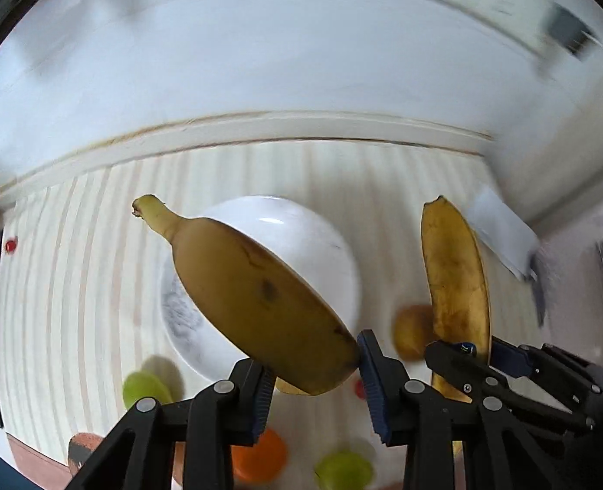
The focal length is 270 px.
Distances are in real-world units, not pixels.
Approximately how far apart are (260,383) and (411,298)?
0.886ft

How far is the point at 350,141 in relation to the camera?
15.22 inches

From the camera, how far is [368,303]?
0.296m

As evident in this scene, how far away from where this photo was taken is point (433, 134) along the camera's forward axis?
371 millimetres

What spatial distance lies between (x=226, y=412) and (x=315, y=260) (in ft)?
0.807

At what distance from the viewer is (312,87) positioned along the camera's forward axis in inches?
11.75

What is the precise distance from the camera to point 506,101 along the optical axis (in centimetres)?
28.1

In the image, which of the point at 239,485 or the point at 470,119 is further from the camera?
the point at 470,119

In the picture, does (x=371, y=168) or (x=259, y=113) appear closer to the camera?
(x=259, y=113)

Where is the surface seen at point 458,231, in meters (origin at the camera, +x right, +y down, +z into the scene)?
(0.096, -0.010, 0.142)

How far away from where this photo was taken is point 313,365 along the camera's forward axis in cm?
8.7

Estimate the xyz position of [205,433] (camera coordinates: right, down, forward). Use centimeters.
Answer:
(-2.5, 4.6, 5.1)

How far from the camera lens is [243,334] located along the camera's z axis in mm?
77

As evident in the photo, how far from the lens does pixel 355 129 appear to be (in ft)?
1.188

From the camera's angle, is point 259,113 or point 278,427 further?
point 259,113

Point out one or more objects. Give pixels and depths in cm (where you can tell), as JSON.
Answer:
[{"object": "striped tablecloth", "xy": [77, 276]}, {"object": "white plate", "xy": [315, 241], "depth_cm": 30.8}]

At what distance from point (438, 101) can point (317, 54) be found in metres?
0.193

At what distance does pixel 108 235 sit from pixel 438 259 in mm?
393
